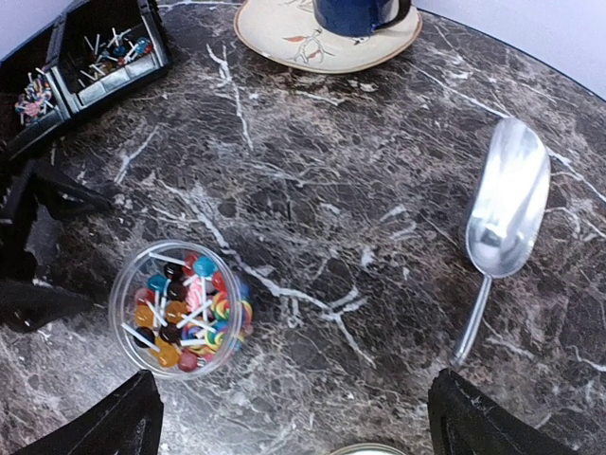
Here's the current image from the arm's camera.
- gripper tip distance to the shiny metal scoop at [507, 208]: 185 millimeters
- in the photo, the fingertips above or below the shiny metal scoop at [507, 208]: below
